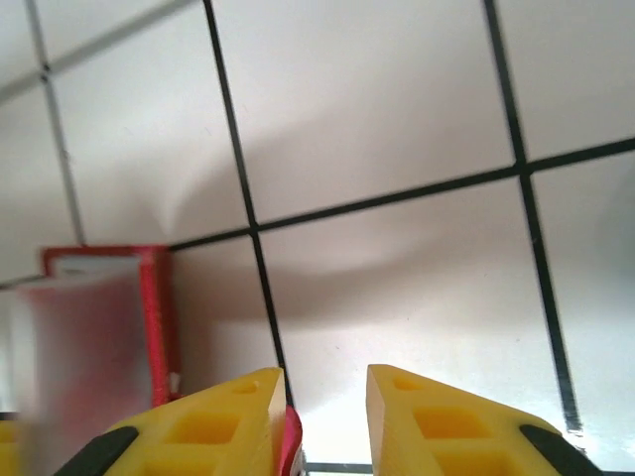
Query: Of the two, pixel (465, 159) and pixel (190, 331), which one is farther back?
Result: pixel (190, 331)
Query: Depth of pixel (276, 218) from the viewer (centimetres)? No need to be exact. Spell it out.
Result: sixteen centimetres
Query: What distance is pixel (197, 73) from the camera at (centimetres)? No need to be exact. Spell it out.
Result: sixteen centimetres
Query: Guess how far pixel (217, 130) is from the lens. Answer in centimetres. No need to be exact. Spell it out.
Result: sixteen centimetres
